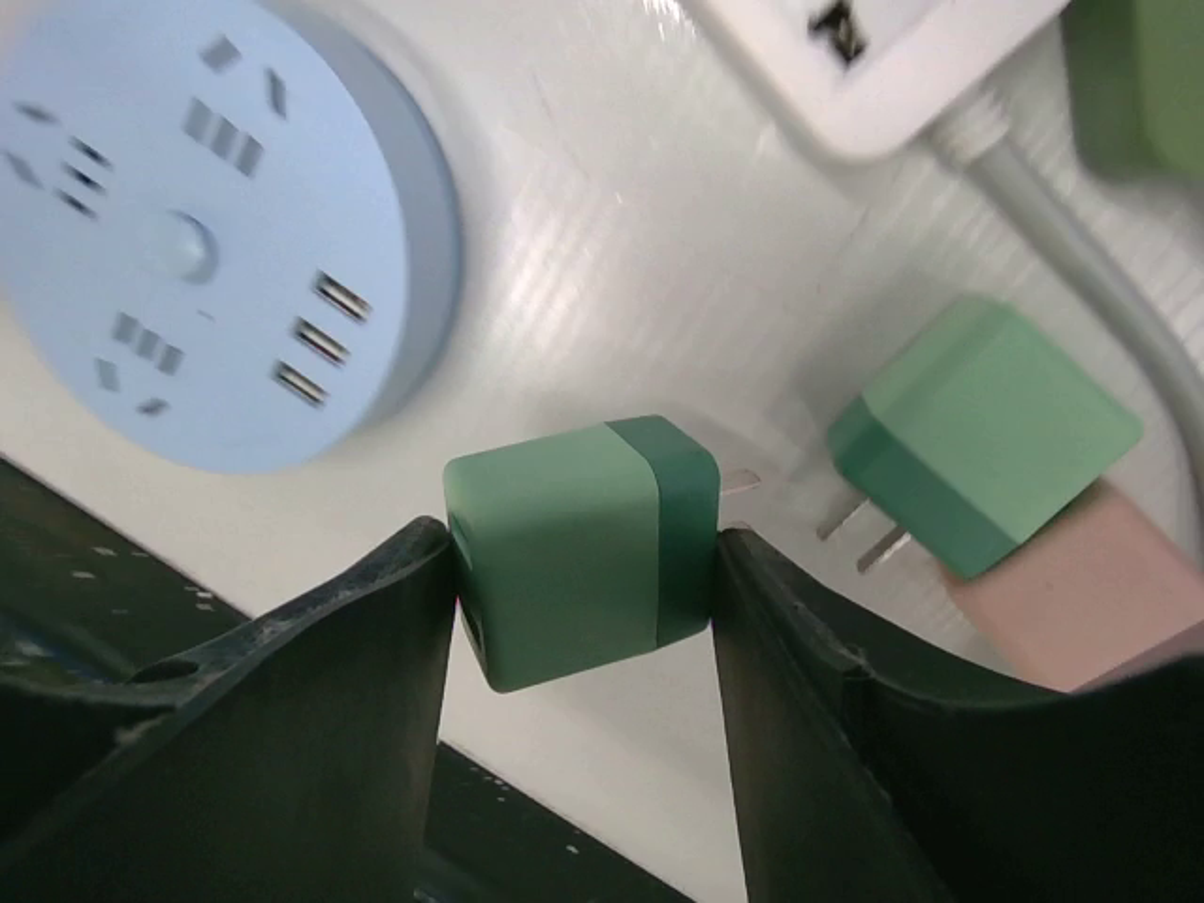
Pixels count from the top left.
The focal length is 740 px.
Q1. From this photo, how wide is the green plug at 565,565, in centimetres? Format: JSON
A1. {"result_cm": 4.7}

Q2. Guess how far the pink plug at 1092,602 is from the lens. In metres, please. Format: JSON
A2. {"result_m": 0.151}

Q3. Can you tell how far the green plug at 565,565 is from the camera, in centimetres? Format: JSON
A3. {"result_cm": 12.8}

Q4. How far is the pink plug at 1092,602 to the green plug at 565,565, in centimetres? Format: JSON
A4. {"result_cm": 11.0}

